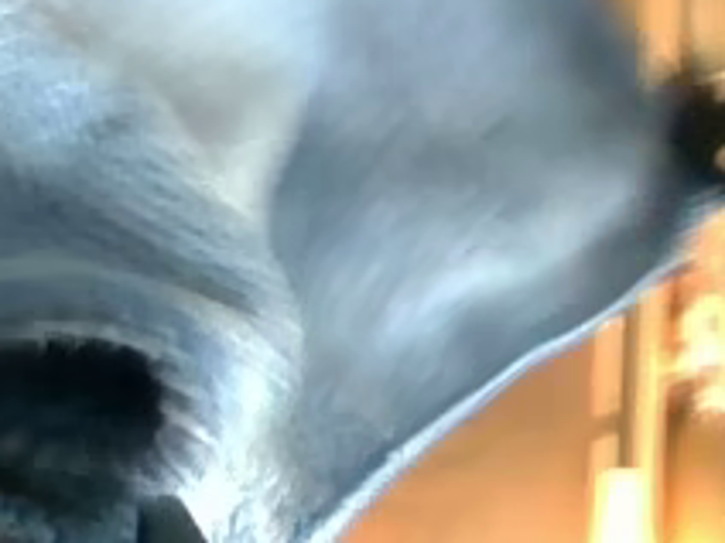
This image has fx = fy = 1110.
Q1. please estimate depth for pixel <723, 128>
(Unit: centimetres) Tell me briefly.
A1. 30.8 cm.

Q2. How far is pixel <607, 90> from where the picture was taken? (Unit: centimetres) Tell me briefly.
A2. Estimated at 32.0 cm.

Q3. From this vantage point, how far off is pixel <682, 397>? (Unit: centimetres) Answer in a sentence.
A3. It's about 135.2 cm away.

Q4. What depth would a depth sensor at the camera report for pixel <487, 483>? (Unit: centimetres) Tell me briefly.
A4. About 56.3 cm.

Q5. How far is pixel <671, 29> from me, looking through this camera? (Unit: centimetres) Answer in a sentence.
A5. Pixel <671, 29> sits about 130.1 cm away.

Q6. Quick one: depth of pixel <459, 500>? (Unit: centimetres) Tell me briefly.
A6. About 51.1 cm.

